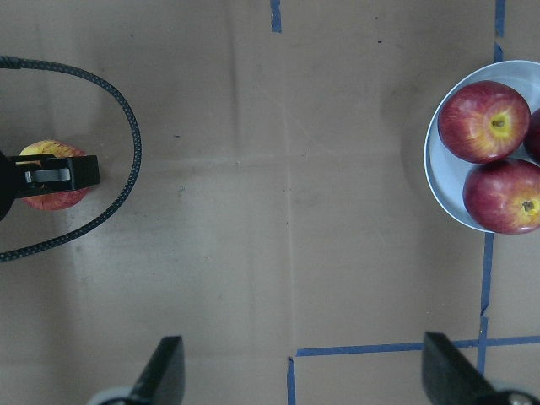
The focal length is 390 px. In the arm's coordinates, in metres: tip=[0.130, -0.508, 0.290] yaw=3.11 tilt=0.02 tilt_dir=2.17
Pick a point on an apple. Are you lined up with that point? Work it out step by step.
Apple: at (483, 122)
Where the gripper would land: (280, 223)
Gap right in the picture ≈ 0.185 m
Gap up in the picture ≈ 0.104 m
Picture right, in the arm's axes = (cos(yaw), sin(yaw)) = (cos(3.11), sin(3.11)) = (-1.000, 0.032)
Picture up, in the arm's axes = (-sin(yaw), cos(yaw)) = (-0.032, -1.000)
Move = gap right × picture right + gap up × picture up = 0.185 × (-1.000, 0.032) + 0.104 × (-0.032, -1.000) = (-0.188, -0.098) m
Target = tip + move = (0.130, -0.508) + (-0.188, -0.098) = (-0.058, -0.606) m
Distance to move = √((-0.188)² + (-0.098)²) = 0.212 m
Lined up (within 0.02 m)? 0.212 ≥ 0.02, so no
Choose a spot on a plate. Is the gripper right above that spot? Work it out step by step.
Plate: at (447, 172)
Where the gripper would land: (280, 223)
Gap right in the picture ≈ 0.184 m
Gap up in the picture ≈ 0.055 m
Picture right, in the arm's axes = (cos(yaw), sin(yaw)) = (cos(3.11), sin(3.11)) = (-1.000, 0.032)
Picture up, in the arm's axes = (-sin(yaw), cos(yaw)) = (-0.032, -1.000)
Move = gap right × picture right + gap up × picture up = 0.184 × (-1.000, 0.032) + 0.055 × (-0.032, -1.000) = (-0.186, -0.049) m
Target = tip + move = (0.130, -0.508) + (-0.186, -0.049) = (-0.056, -0.557) m
Distance to move = √((-0.186)² + (-0.049)²) = 0.192 m
Lined up (within 0.02 m)? 0.192 ≥ 0.02, so no
